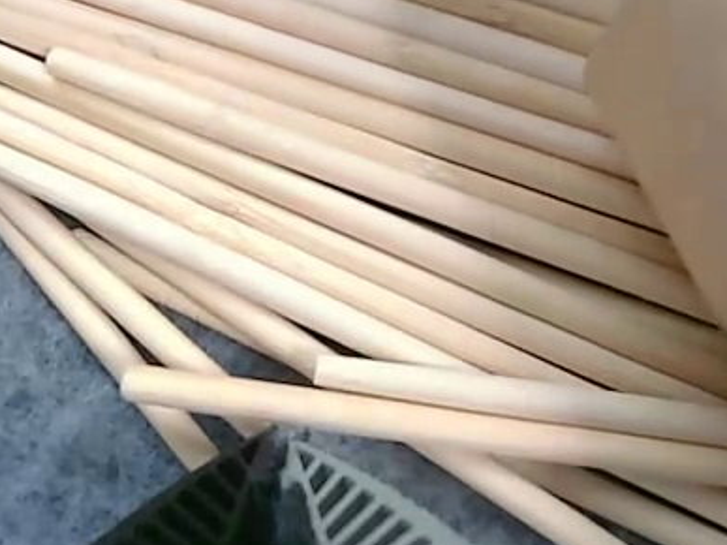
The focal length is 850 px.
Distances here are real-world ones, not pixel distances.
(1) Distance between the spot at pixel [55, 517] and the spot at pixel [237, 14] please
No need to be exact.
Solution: 3 inches
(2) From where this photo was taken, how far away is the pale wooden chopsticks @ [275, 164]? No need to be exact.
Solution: 5 inches
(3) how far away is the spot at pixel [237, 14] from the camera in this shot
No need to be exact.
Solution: 5 inches
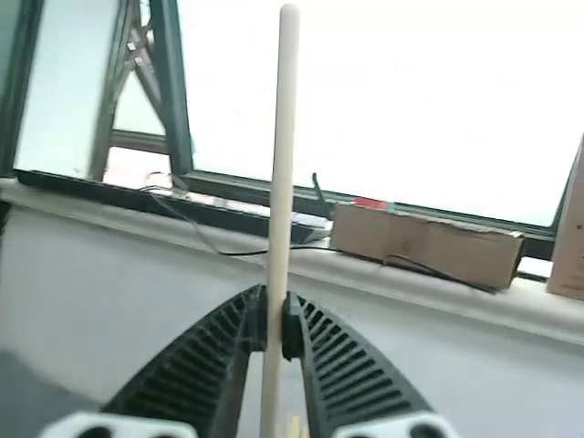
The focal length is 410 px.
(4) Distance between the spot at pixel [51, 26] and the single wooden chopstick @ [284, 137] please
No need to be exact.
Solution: 27 inches
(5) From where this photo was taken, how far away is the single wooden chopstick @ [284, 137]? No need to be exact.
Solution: 4 inches
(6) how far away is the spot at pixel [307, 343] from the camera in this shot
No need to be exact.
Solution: 4 inches
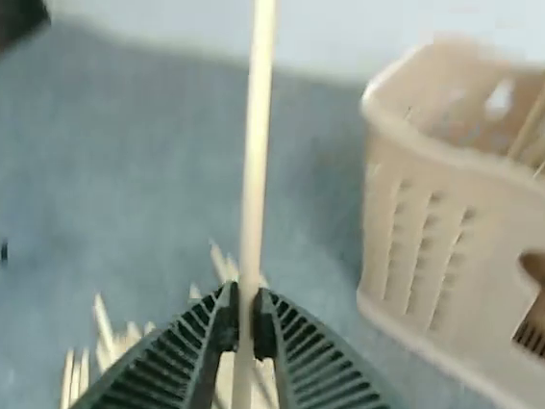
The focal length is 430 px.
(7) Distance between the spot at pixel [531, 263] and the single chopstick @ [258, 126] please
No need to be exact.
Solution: 5 inches
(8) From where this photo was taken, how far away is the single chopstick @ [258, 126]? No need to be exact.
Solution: 5 inches
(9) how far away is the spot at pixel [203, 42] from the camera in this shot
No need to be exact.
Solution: 21 inches
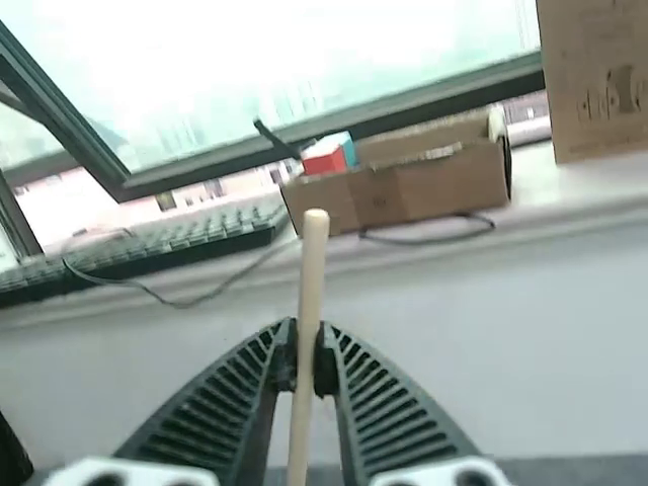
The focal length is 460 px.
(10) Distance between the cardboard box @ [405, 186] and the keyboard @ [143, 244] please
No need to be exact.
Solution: 11 inches
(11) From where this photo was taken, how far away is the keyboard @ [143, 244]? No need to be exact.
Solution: 19 inches
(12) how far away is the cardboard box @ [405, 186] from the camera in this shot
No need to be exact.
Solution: 14 inches
